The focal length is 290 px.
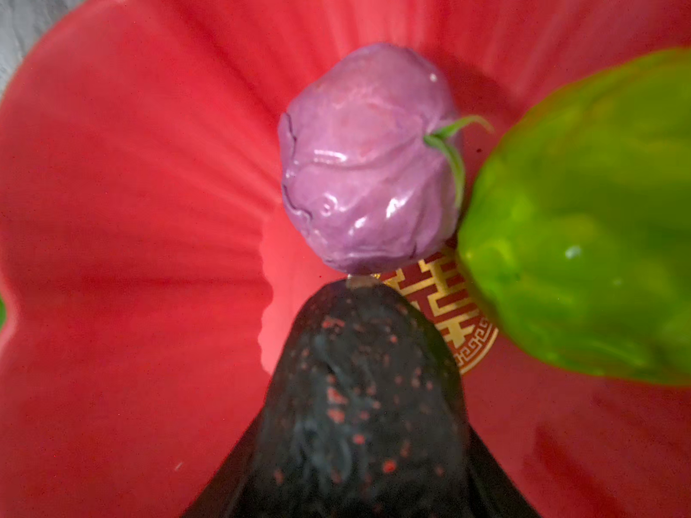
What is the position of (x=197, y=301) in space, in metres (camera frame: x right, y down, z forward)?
(-0.055, 0.015, 0.109)

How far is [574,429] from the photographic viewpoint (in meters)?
0.102

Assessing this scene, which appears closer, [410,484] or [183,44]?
[410,484]

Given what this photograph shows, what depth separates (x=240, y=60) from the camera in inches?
3.70

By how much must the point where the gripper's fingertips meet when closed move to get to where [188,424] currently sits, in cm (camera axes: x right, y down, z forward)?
(-5.7, 0.7, 1.1)

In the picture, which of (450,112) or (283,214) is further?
(283,214)

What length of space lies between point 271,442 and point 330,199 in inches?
1.95

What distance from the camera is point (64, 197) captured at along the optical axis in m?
0.089

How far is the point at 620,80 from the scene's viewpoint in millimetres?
53

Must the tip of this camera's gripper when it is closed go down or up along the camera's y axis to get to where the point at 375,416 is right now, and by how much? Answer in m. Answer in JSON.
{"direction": "up", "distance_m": 0.021}

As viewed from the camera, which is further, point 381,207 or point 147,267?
point 147,267

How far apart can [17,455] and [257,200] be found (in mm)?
98

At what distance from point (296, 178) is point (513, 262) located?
53 mm

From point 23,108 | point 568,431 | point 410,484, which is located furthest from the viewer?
point 568,431

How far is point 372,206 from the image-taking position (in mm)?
63

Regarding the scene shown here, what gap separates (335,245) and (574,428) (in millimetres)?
108

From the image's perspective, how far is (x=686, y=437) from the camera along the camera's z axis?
88 millimetres

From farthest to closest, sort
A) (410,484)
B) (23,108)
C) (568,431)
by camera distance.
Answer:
(568,431) → (23,108) → (410,484)

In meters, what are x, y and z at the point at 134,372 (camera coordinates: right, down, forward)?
(-0.070, 0.035, 0.098)

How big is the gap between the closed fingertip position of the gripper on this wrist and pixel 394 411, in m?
0.046

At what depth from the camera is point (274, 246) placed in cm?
12.1

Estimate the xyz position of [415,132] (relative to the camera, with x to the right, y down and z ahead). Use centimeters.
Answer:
(1.4, -2.4, 5.9)

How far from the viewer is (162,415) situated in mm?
102

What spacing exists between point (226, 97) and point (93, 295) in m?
0.072

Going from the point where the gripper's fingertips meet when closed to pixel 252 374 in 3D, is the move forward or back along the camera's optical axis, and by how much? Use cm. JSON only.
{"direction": "forward", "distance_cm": 2.3}

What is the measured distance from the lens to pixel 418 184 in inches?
2.41
